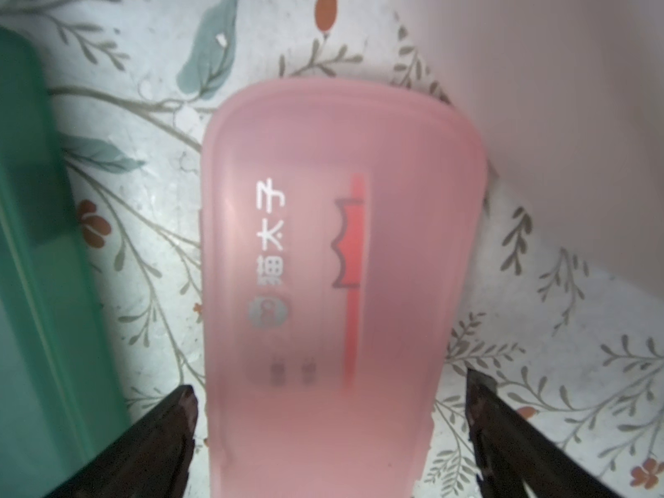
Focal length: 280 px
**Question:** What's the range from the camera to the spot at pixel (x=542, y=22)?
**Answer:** Around 3.0 inches.

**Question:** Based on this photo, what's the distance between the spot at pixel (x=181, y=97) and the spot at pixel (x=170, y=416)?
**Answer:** Around 3.4 inches.

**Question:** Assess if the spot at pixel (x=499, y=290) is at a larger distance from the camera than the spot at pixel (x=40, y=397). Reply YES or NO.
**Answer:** YES.

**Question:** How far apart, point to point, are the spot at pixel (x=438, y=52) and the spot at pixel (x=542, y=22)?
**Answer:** Estimated: 1.1 inches.

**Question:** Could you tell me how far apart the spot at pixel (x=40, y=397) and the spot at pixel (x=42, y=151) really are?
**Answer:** approx 2.5 inches

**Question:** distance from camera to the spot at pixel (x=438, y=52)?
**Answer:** 3.1 inches, roughly.

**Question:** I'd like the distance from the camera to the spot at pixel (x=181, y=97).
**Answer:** The camera is 3.1 inches from the spot at pixel (x=181, y=97).

